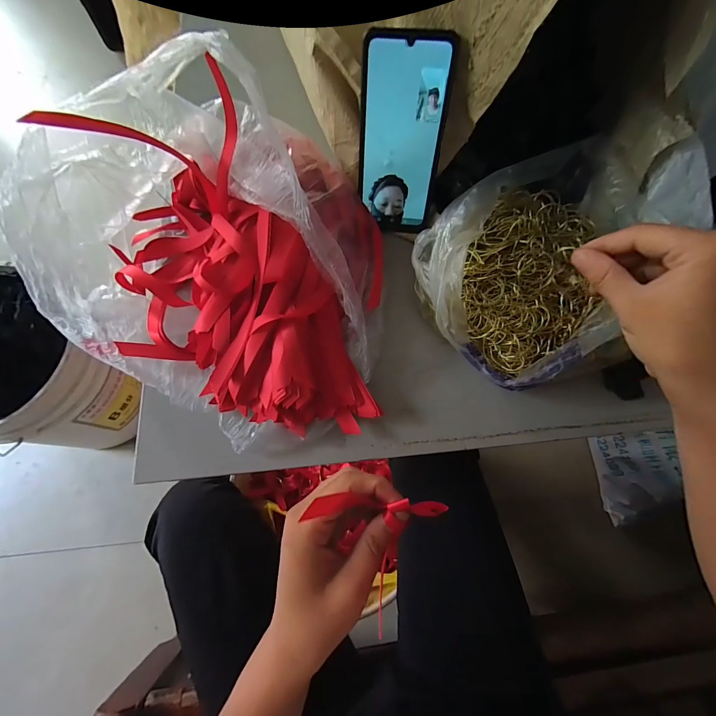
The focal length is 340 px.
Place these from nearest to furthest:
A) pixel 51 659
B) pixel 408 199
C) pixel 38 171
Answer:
pixel 38 171 < pixel 408 199 < pixel 51 659

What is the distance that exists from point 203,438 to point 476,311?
27.9cm

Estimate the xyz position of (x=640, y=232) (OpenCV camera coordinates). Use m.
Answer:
(0.173, -0.077, 0.206)

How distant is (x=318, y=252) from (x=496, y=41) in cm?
21.6

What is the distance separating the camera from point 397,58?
28.8 centimetres

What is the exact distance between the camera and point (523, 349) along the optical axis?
0.317 meters

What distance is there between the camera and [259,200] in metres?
0.287

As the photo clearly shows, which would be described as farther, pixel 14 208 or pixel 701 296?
pixel 14 208

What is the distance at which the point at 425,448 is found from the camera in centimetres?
32.4

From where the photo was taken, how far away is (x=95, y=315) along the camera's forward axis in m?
0.316

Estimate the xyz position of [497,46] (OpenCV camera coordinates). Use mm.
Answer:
(111, -246, 265)

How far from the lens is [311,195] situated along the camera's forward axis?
319 mm

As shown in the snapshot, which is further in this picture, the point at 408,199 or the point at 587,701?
the point at 587,701

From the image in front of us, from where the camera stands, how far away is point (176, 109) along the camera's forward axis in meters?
0.295

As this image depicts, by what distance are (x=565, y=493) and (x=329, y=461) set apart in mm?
749

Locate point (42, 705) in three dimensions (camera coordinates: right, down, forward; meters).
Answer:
(-0.706, 0.778, 0.752)

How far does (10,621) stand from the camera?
2.476ft

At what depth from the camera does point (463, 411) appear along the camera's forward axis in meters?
0.340

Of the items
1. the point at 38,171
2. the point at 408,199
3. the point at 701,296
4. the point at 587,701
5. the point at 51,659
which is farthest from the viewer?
the point at 51,659

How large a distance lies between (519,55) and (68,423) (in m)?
0.827

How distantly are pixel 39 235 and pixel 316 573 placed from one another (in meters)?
0.340

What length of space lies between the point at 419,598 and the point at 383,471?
0.169 m
